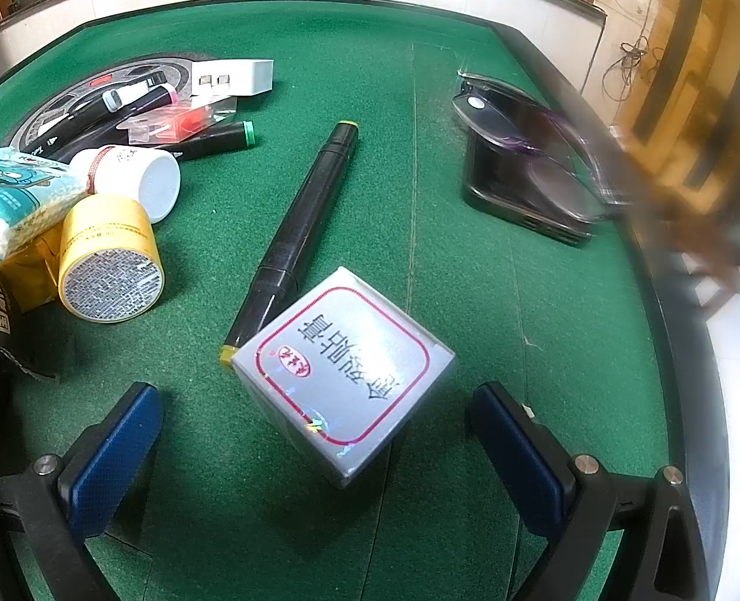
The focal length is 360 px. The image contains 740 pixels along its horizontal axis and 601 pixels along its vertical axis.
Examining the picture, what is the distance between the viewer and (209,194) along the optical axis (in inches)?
6.51

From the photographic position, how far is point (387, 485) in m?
0.107

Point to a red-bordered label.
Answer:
[350, 375]

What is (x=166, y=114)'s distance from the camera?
15.3 cm

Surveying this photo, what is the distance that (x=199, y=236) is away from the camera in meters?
0.150

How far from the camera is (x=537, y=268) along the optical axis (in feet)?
0.545

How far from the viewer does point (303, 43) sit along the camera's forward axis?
0.302 meters

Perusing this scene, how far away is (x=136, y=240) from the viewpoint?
0.342 ft

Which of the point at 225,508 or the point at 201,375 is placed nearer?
the point at 225,508

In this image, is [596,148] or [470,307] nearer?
[470,307]

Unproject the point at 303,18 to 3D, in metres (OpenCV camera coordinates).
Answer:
(-0.072, -0.368, 0.367)

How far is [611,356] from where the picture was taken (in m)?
0.145

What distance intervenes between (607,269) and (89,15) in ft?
5.275

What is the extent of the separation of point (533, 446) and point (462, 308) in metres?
0.073

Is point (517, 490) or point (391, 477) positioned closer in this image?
point (517, 490)

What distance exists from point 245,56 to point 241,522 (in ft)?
1.171

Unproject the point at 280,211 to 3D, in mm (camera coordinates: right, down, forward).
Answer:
(-42, -42, 164)

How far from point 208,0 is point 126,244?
2.066ft
